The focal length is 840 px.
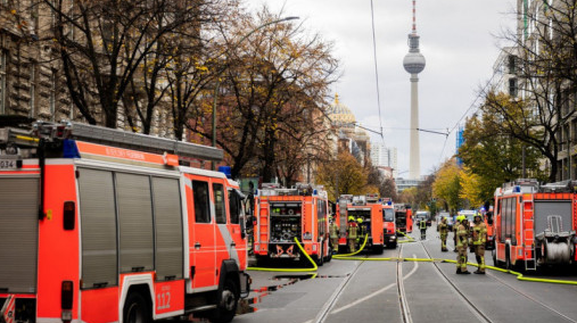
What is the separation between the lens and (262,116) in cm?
3677

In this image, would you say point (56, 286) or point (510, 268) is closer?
point (56, 286)

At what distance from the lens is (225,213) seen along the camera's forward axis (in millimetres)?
13999

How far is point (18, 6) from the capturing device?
85.0 ft

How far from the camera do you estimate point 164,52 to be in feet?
76.9

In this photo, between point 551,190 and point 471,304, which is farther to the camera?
point 551,190

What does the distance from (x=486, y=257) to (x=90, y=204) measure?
108ft

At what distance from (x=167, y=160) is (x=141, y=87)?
82.7 feet

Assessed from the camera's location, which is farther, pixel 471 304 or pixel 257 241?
pixel 257 241

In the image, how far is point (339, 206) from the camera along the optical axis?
4135cm

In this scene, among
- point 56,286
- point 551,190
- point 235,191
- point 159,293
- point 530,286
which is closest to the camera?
point 56,286

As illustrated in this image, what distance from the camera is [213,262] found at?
13.4m

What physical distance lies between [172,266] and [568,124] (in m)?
56.9

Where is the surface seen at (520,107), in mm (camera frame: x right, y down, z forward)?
(13379, -3114, 48081)

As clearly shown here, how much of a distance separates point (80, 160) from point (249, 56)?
86.4ft

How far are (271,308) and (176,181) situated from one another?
490 centimetres

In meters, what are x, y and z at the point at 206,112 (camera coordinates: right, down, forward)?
(-3.49, -2.11, 35.96)

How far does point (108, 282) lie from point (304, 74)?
90.9 ft

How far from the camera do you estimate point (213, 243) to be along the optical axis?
13.4 m

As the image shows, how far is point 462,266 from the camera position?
26260 millimetres

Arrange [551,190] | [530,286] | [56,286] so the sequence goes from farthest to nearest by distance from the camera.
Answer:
1. [551,190]
2. [530,286]
3. [56,286]

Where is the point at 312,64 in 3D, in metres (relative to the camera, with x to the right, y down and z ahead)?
(1.08, -4.39, 37.90)

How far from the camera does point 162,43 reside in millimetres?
23381
